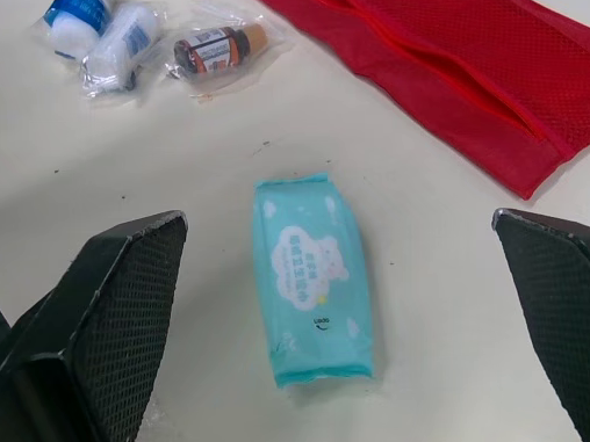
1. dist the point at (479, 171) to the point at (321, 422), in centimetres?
Somewhere around 16.1 cm.
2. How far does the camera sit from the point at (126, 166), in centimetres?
Approximately 25.5 cm.
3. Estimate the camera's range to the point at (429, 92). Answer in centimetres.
Roughly 28.2 cm from the viewpoint.
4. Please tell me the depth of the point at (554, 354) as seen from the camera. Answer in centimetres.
It's about 8.1 cm away.
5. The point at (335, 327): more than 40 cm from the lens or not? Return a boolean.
false
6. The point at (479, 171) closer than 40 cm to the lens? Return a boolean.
true
